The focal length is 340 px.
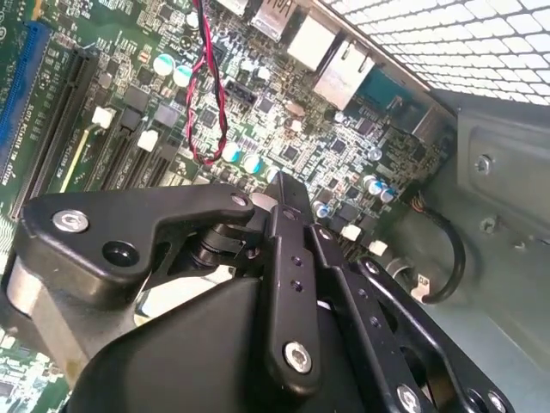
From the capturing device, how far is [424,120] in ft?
0.516

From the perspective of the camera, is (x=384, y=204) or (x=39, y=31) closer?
(x=39, y=31)

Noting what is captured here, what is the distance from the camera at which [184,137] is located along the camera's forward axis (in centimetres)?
16.9

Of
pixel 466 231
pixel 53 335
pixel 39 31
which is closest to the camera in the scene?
pixel 53 335

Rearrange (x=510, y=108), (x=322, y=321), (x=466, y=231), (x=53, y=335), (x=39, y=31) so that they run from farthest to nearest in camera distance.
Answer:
(x=466, y=231) → (x=39, y=31) → (x=510, y=108) → (x=322, y=321) → (x=53, y=335)

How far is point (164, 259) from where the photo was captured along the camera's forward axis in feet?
0.304

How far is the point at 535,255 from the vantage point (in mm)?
131

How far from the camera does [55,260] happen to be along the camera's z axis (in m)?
0.061

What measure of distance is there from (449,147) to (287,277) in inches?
6.04

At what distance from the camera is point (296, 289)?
3.33 inches

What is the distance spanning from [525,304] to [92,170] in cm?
19.8

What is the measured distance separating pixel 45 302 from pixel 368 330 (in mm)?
68

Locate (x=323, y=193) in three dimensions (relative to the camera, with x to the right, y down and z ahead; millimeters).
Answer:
(28, -7, 191)

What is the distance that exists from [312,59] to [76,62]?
0.098 metres

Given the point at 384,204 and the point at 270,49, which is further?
the point at 384,204

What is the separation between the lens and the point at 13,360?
211mm

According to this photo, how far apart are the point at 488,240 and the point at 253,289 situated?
122 mm

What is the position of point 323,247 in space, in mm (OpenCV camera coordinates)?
(16, 14, 114)

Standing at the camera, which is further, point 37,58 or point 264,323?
point 37,58

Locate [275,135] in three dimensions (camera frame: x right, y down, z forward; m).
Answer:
(0.001, -0.036, 0.175)

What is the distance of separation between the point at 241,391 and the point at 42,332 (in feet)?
0.136

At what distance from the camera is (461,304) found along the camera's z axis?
6.13 inches

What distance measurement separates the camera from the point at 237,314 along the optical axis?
7.5 centimetres
